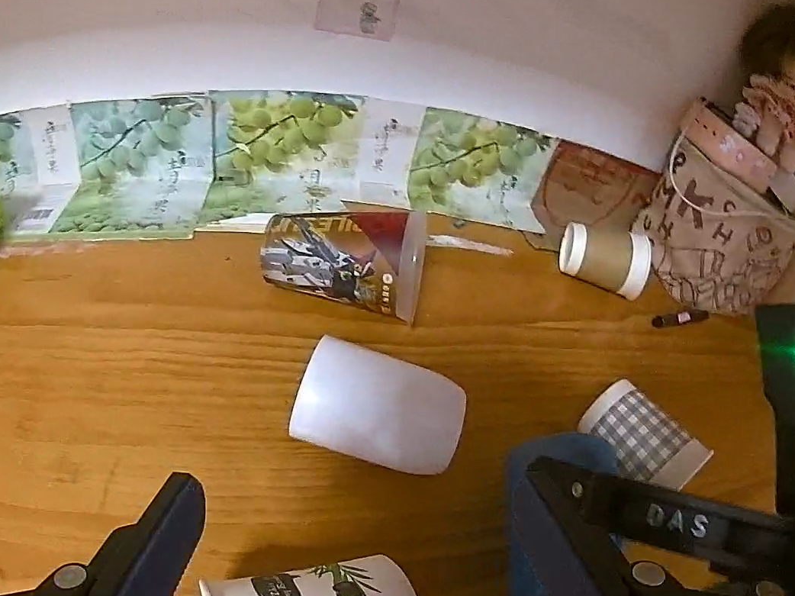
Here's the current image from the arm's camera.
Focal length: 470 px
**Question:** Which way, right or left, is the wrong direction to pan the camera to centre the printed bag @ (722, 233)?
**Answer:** left

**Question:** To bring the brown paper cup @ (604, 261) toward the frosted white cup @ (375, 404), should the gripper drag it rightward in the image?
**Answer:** no

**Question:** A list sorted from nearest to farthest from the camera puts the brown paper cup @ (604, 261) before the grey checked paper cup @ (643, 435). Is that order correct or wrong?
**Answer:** wrong

